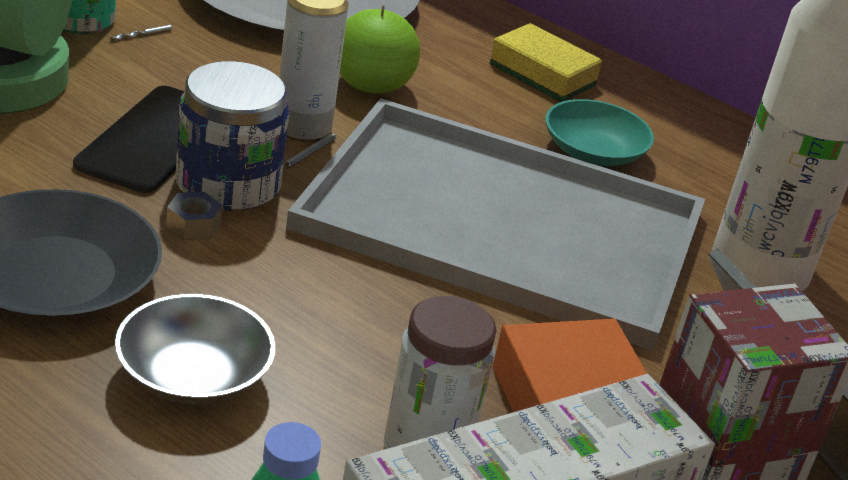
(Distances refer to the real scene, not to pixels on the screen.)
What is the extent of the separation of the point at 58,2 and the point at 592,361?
0.582 m

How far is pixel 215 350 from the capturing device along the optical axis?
102.0 cm

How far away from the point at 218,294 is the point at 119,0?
0.490 m

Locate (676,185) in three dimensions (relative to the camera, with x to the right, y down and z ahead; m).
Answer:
(0.236, -0.051, 1.314)

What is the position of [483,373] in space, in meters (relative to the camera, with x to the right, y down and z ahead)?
(0.038, 0.086, 0.907)

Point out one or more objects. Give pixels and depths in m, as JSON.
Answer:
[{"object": "nut", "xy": [194, 216], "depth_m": 1.123}, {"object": "plate", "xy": [72, 252], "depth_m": 1.088}]

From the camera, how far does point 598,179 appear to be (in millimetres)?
1284

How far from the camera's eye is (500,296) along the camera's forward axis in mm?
1126

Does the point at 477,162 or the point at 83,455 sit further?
the point at 477,162

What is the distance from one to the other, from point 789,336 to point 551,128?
1.814 feet

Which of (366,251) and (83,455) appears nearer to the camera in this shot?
(83,455)

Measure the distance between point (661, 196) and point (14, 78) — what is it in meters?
0.581

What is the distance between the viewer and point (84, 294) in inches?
41.31

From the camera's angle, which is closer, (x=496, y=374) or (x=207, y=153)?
(x=496, y=374)

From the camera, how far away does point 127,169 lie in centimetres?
118.4

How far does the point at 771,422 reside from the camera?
0.794m

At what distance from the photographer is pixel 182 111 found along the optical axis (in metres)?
1.139

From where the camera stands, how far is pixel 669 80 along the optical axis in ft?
4.876
